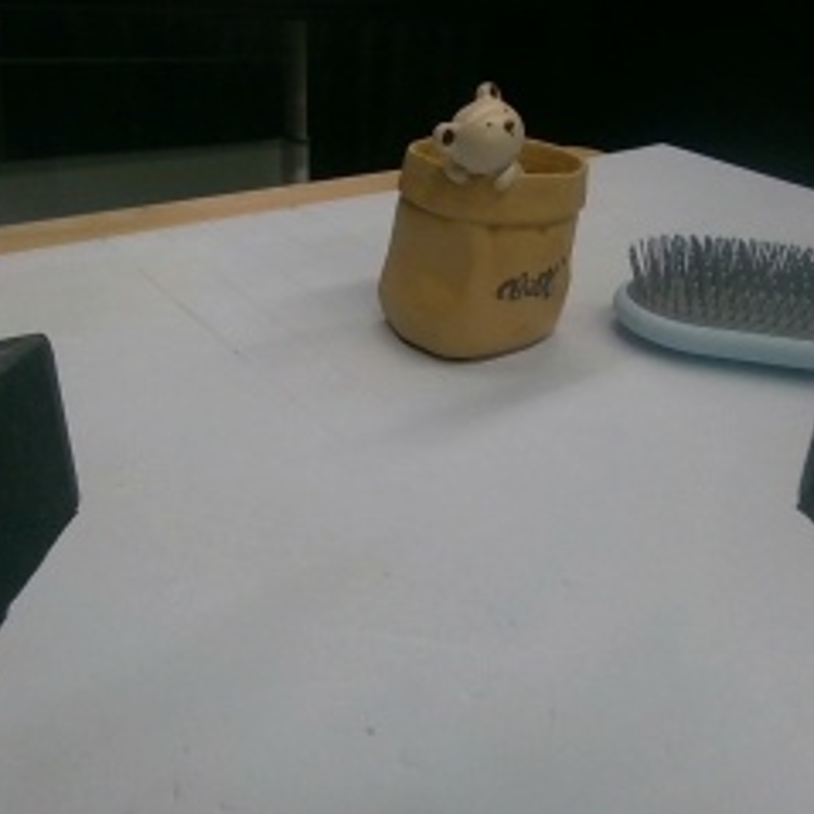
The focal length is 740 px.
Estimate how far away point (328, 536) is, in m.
0.215
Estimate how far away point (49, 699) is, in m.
0.163
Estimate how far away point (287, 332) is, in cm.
32.3
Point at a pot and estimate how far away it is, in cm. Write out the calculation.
Pixel: (481, 250)
Edge pixels: (392, 231), (570, 265)
Apparent size = sqrt((570 - 392)^2 + (265 - 231)^2) = 181 px
Real size ≈ 7.6 cm
Depth = focal length * real size / apparent size = 740 * 7.6 / 181 = 31.1 cm
